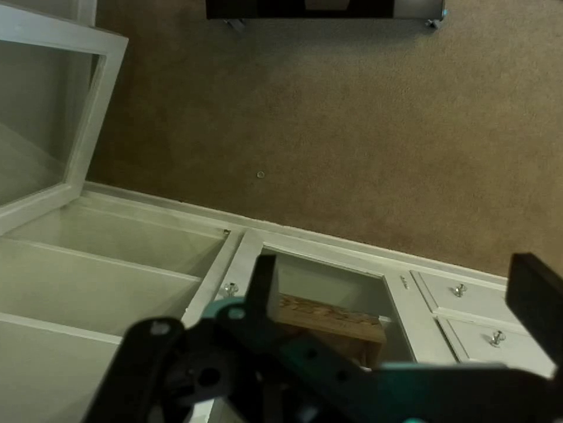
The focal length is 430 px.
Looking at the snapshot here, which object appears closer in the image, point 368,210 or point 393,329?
point 393,329

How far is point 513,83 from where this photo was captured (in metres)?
1.25

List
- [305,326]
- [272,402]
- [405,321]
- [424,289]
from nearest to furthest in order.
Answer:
1. [272,402]
2. [305,326]
3. [405,321]
4. [424,289]

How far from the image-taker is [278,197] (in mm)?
1398

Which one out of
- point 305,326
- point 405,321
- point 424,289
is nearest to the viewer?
point 305,326

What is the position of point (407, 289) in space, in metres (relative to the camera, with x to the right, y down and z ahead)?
(0.358, 0.221, 1.196)

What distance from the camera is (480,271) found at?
143.2cm

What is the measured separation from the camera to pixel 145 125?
1.36 metres

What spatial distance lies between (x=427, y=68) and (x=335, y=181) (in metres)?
0.44

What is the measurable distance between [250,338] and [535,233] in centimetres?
155.9

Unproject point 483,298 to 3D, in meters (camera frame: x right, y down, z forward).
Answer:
(0.600, 0.258, 1.234)

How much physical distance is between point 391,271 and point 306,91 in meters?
0.60

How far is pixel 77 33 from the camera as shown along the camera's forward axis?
972 mm

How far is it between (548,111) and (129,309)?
131.7 centimetres

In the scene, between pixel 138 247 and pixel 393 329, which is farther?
pixel 138 247

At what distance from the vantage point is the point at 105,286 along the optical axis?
3.342ft

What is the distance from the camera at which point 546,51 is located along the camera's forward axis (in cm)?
122.1

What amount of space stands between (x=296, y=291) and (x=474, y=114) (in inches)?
30.27

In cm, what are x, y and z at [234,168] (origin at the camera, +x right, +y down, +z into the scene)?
(-14.7, -13.5, 137.9)

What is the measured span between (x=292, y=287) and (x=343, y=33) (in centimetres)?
75.6

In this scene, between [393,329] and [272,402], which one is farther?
[393,329]

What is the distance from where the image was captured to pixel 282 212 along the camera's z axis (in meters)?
1.41

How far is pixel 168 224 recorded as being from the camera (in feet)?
4.19
